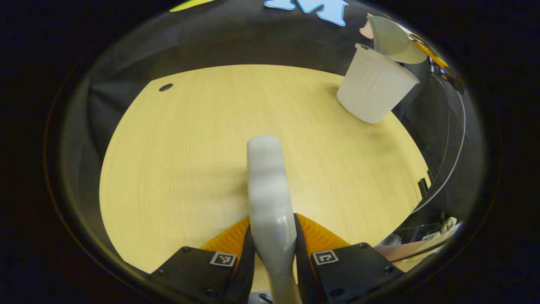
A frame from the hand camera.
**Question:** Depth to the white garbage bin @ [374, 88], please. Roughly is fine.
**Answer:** Around 29 centimetres

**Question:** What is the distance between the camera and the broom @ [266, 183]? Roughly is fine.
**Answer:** Around 12 centimetres

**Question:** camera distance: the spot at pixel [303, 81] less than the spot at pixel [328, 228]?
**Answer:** No

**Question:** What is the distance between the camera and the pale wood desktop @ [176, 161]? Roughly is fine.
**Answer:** Around 24 centimetres

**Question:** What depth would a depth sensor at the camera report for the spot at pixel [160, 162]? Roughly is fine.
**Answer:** Around 23 centimetres

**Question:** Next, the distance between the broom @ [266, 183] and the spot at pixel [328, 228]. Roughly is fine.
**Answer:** Around 19 centimetres

